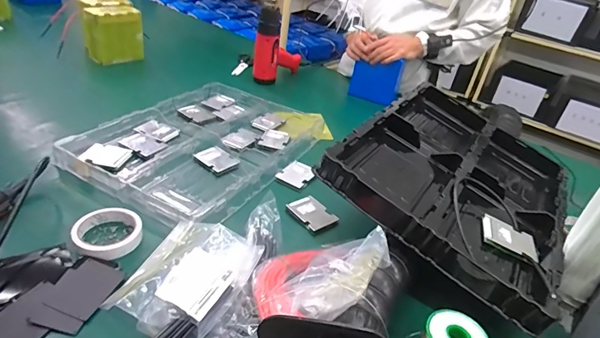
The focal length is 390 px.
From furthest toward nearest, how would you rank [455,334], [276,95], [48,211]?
[276,95], [48,211], [455,334]

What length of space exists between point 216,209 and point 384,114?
33.4 cm

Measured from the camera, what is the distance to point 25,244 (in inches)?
23.03

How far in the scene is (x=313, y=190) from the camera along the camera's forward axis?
0.74 m

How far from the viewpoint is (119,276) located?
0.52m

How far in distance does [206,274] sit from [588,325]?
483 mm

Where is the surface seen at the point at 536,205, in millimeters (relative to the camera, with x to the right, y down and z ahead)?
(429, 66, 706)

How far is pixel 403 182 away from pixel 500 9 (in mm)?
756

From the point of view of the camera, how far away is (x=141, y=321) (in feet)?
1.48

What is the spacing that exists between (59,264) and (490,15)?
1.16 m

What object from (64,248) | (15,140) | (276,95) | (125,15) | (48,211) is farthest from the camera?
(276,95)

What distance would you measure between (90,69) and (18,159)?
44.3 cm

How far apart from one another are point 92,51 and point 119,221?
2.256 ft

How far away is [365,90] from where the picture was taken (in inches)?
46.00

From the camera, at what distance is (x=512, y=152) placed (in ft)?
2.69

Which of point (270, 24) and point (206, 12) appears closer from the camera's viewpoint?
point (270, 24)

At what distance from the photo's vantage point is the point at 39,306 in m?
0.46

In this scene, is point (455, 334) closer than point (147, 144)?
Yes

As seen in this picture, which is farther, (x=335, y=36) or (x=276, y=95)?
(x=335, y=36)

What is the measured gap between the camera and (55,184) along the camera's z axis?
64.1 centimetres

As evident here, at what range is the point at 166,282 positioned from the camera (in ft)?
1.58

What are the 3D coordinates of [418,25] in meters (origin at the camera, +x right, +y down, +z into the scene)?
(0.335, -0.407, 1.104)

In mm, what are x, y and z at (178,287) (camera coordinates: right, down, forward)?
(-149, 145, 478)
